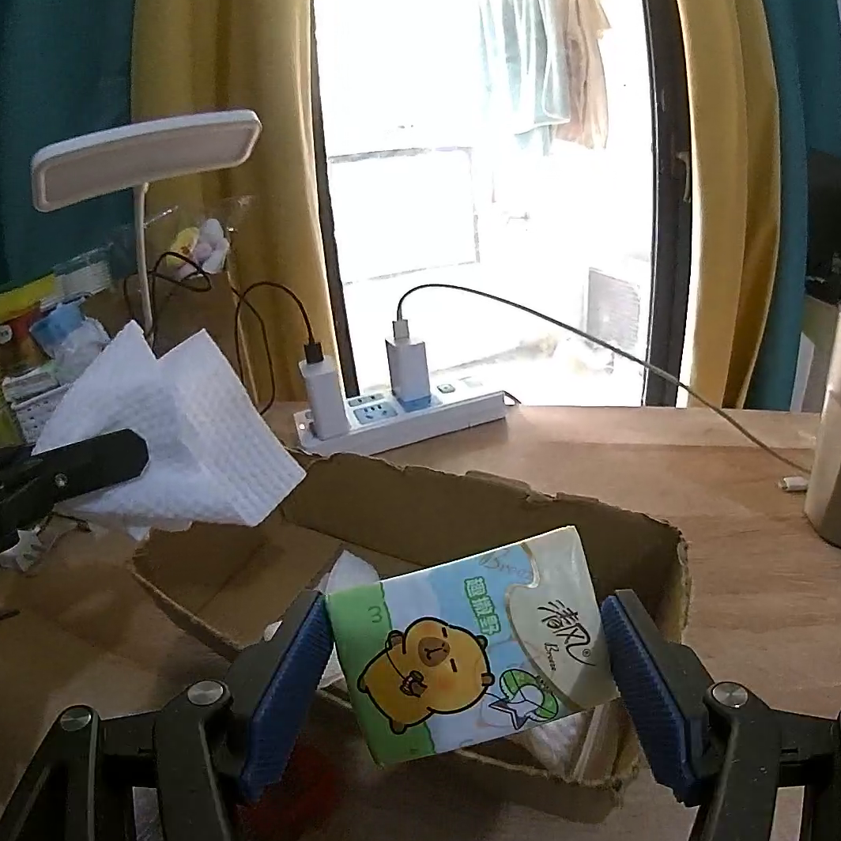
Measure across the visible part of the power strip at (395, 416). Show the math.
Real size ≈ 18.5 cm
Edges: (299, 441), (500, 391)
Size in the image = √((500 - 299)² + (441 - 391)²) = 207 px
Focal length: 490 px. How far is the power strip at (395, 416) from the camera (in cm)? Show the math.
Distance from the camera = focal length · real size / size in the image = 490 · 18.5 / 207 = 43.8 cm
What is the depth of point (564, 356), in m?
2.038
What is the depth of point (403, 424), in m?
0.414
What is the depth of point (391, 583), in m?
0.112
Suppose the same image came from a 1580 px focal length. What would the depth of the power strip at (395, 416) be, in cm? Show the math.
Distance from the camera = focal length · real size / size in the image = 1580 · 18.5 / 207 = 141.2 cm
